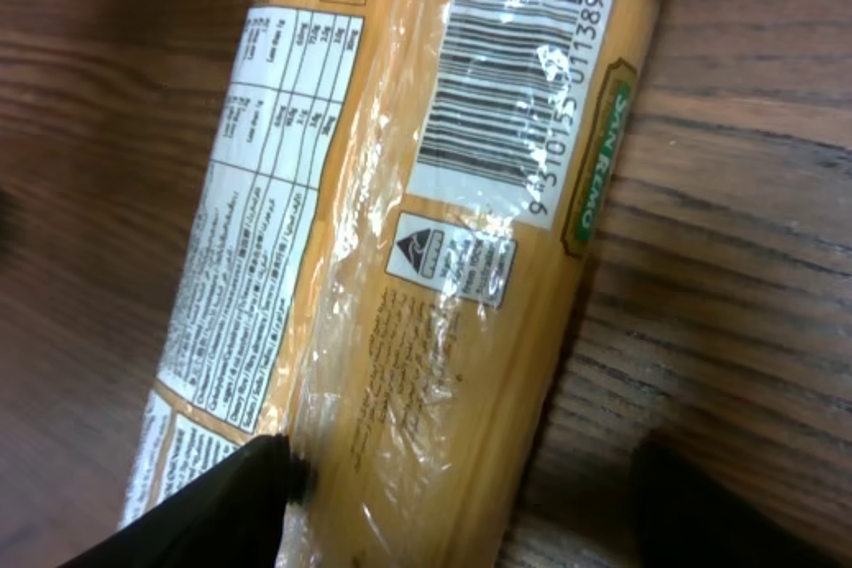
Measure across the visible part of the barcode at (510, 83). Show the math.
Real size ≈ 2.5 cm
Endpoints: (439, 67), (581, 100)
Size in pixels = √((581 - 439)² + (100 - 67)²) = 146 px
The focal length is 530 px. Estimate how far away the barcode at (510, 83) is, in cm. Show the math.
Distance from the camera = focal length × real size / size in pixels = 530 × 2.5 / 146 = 9.1 cm
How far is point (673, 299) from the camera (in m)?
0.10
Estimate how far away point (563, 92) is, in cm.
8.6
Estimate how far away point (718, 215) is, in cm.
9.8
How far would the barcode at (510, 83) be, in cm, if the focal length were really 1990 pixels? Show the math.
Distance from the camera = focal length × real size / size in pixels = 1990 × 2.5 / 146 = 34.1 cm
